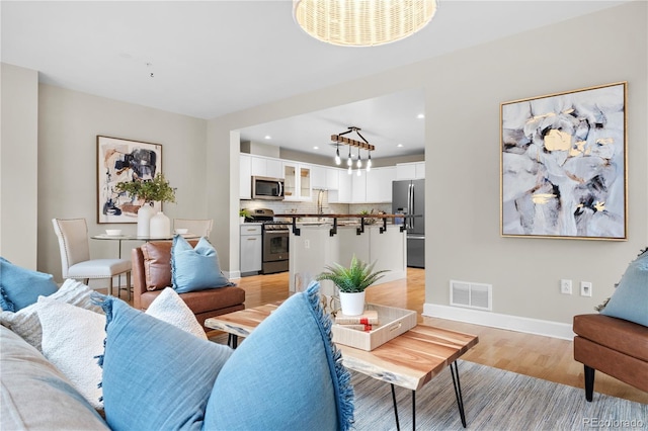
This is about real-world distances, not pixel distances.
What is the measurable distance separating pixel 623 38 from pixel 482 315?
8.19 ft

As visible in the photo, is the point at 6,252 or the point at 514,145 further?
the point at 6,252

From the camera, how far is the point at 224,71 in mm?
4086

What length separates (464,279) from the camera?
356 centimetres

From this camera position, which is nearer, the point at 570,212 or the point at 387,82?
the point at 570,212

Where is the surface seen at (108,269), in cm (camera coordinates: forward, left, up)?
(390, 226, -57)

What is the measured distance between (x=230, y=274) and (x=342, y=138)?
9.04 ft

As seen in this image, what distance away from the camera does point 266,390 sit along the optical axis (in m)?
0.61

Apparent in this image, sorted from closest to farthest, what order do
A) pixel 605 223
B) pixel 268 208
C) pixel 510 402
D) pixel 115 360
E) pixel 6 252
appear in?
pixel 115 360 < pixel 510 402 < pixel 605 223 < pixel 6 252 < pixel 268 208

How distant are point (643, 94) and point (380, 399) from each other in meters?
2.88

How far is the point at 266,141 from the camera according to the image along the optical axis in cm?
691

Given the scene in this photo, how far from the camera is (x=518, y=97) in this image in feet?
10.7

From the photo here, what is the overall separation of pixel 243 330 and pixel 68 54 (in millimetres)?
3437

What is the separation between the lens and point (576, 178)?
2.95 metres

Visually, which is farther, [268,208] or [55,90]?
[268,208]

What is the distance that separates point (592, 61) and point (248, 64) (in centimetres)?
310

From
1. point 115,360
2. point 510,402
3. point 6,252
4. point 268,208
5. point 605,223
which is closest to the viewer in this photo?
point 115,360

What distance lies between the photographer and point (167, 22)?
3.04 metres

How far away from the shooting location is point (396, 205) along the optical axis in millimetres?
7668

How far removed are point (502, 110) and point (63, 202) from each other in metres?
5.10

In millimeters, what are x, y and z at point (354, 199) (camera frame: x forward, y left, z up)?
(8742, -728, 370)

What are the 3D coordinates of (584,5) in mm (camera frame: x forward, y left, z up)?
(2838, -1996, 1609)

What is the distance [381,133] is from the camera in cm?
620
